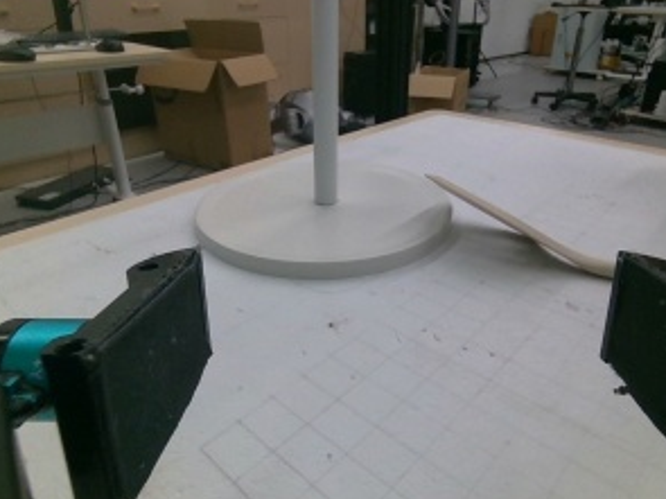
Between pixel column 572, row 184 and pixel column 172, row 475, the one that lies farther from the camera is pixel column 572, row 184.
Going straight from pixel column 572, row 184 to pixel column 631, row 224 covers 4 inches.
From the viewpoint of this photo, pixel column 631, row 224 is 15 inches away.
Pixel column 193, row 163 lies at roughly 97 inches from the camera.
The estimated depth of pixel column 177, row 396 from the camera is 3 inches.
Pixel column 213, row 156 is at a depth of 93 inches.
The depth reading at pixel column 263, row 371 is 10 inches.
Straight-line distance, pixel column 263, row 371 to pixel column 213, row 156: 88 inches.
